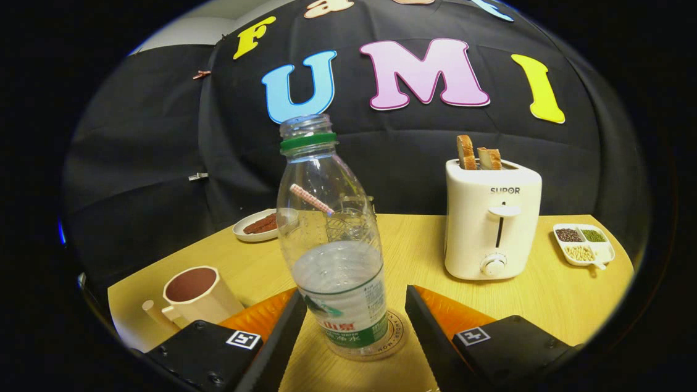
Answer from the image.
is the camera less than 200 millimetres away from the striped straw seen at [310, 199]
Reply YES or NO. YES.
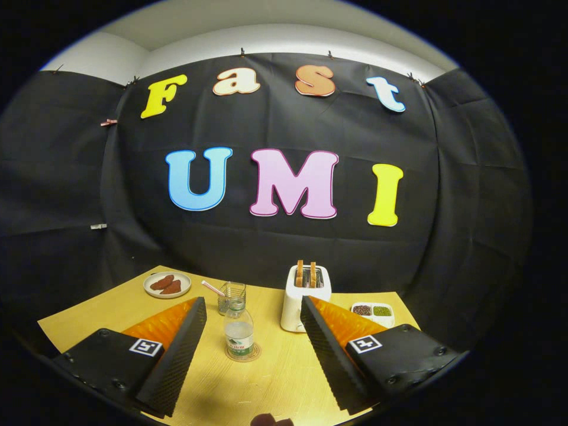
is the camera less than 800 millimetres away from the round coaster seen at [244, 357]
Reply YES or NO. YES.
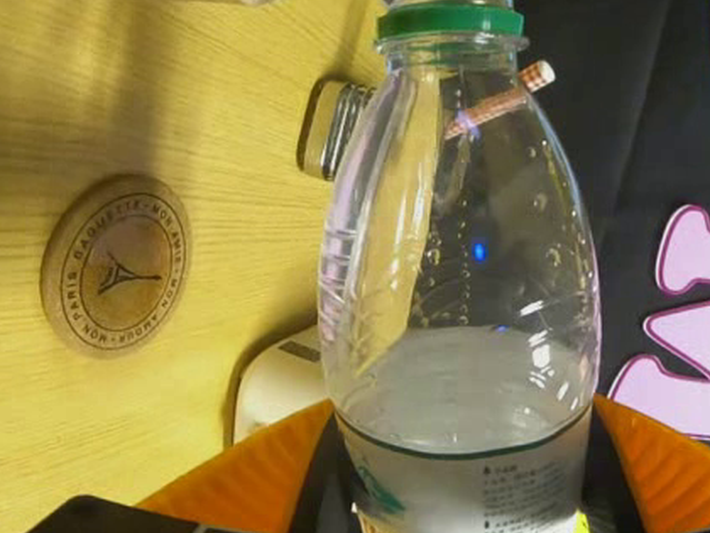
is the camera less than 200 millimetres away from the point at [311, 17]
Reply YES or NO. NO.
